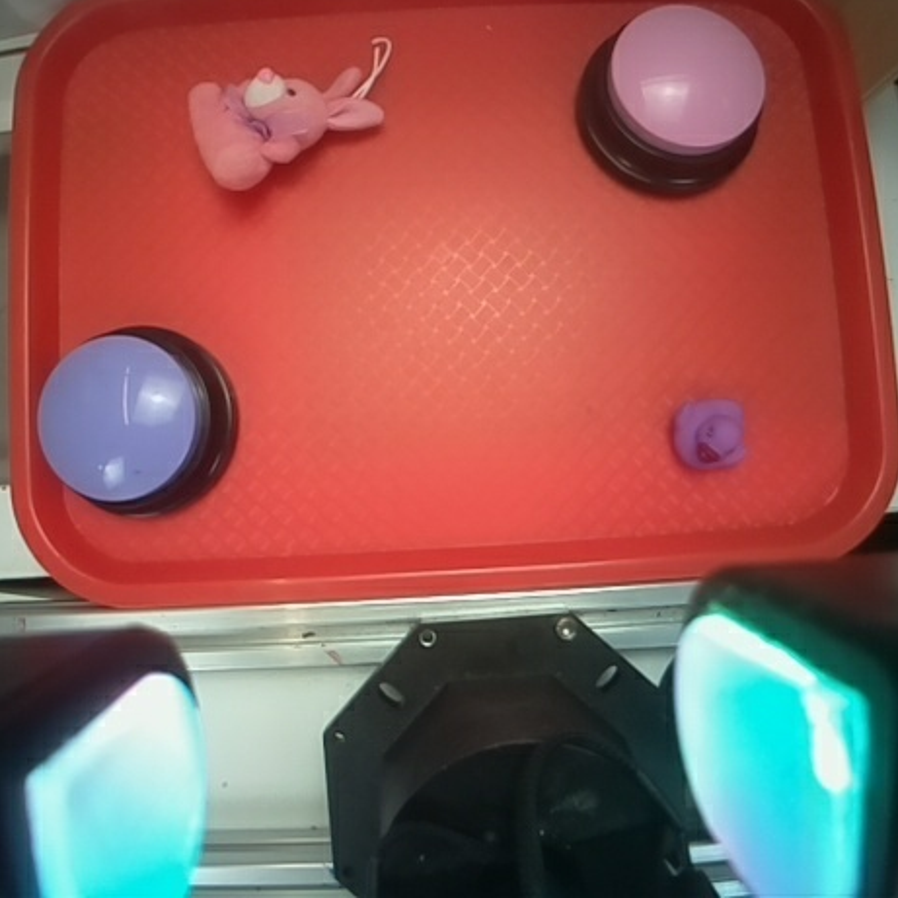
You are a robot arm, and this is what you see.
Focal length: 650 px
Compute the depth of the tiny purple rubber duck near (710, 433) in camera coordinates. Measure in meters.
Around 0.28 meters
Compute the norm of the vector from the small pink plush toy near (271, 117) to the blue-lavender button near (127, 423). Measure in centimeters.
Around 14 centimeters
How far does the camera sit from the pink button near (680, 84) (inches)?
Around 11 inches
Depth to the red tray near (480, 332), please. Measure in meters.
Around 0.30 meters
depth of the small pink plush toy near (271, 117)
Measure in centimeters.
Around 27 centimeters
